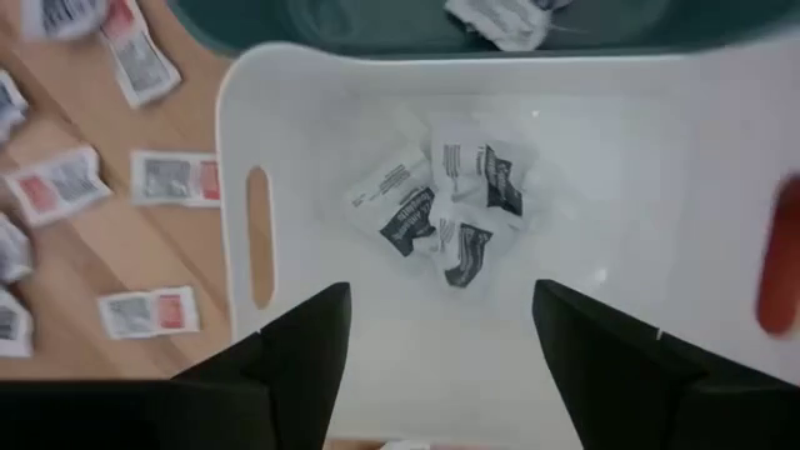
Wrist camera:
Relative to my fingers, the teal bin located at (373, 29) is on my left.
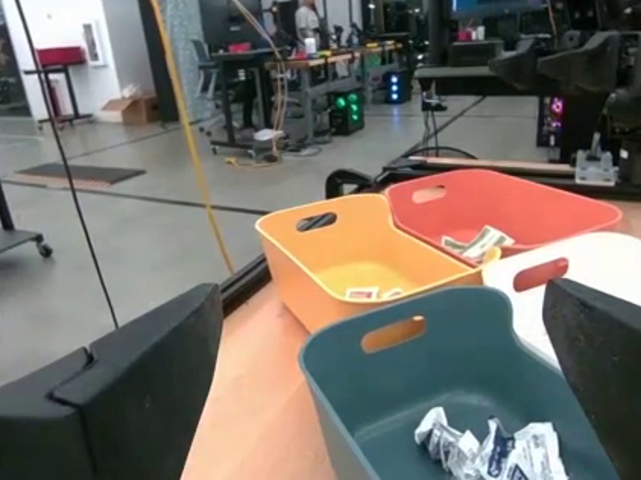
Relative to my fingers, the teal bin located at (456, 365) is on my right.
